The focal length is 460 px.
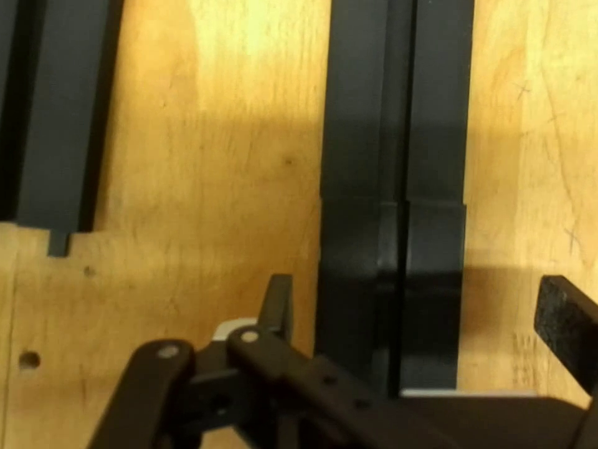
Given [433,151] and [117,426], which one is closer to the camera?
[117,426]

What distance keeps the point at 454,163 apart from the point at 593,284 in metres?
0.090

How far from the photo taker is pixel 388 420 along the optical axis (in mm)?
78

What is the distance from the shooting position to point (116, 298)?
21.6cm

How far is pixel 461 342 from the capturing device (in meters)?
0.210

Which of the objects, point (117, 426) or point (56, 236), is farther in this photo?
point (56, 236)

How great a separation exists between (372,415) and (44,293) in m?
0.188

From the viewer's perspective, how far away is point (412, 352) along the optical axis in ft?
0.654

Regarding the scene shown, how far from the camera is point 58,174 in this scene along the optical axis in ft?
0.665

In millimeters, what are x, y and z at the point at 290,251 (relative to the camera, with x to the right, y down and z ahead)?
(-4, 13, 214)

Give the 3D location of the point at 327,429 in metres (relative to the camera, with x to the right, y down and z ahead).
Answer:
(0.005, 0.037, 0.083)

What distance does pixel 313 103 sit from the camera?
214mm

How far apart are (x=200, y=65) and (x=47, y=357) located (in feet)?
0.496

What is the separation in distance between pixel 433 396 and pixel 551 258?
147 mm

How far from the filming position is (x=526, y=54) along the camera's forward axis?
211 millimetres

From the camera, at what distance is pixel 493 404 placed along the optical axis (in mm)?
90

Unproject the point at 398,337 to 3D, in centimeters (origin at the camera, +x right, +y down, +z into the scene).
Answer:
(4.5, 5.1, 20.3)

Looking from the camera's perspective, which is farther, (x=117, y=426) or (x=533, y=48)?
(x=533, y=48)

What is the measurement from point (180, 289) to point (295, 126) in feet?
0.303

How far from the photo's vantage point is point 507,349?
0.209m

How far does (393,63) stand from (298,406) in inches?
6.50
